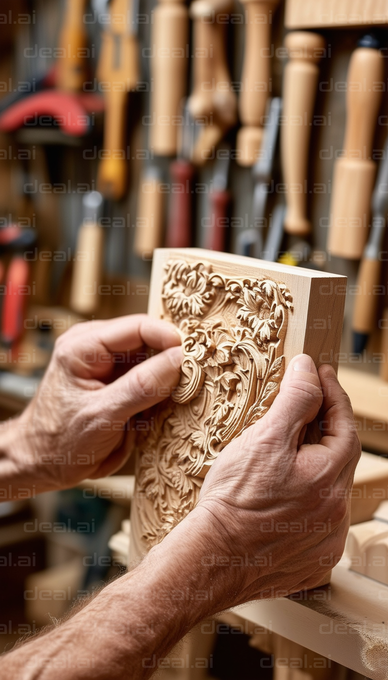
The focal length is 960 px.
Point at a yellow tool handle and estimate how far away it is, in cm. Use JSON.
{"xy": [113, 146], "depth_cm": 119.6}
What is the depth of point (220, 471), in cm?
71.9
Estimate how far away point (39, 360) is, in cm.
128.9
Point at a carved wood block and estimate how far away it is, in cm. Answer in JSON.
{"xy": [222, 365], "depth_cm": 77.8}
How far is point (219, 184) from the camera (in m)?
1.11
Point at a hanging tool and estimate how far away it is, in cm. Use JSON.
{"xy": [299, 123], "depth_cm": 100.3}
